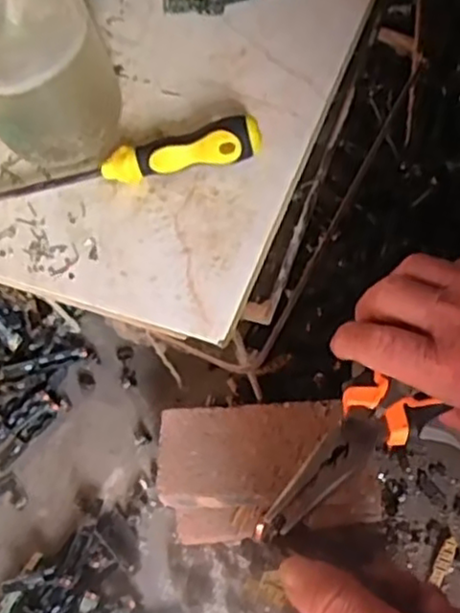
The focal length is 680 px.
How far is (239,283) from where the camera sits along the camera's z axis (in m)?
0.363

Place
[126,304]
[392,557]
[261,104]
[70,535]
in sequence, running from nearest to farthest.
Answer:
1. [126,304]
2. [261,104]
3. [392,557]
4. [70,535]

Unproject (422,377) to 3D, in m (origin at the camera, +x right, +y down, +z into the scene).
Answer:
(0.088, 0.033, 0.306)

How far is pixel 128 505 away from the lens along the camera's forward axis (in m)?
0.757

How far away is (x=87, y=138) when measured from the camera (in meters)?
0.399

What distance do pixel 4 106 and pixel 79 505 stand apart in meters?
0.505

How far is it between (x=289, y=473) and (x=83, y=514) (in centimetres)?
25.0

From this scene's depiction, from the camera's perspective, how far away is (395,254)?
2.637 feet

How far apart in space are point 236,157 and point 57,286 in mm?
117

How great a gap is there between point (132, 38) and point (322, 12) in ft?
0.373

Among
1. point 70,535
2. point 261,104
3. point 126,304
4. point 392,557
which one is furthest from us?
point 70,535

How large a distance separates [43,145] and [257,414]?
373mm

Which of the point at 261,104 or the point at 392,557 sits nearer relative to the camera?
the point at 261,104

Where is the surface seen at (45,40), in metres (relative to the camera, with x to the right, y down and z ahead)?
(-0.083, -0.118, 0.356)

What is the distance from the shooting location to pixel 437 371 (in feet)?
0.987

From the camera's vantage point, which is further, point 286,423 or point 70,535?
point 70,535

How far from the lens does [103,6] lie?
469 millimetres

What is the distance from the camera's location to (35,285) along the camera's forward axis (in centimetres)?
38.3

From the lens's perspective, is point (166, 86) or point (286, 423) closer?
point (166, 86)

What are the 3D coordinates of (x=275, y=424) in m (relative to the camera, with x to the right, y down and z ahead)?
(0.046, 0.120, 0.678)

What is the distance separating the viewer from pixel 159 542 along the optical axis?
0.734m

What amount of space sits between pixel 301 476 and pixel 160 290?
0.416ft

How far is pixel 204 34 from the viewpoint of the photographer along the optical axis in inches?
17.47
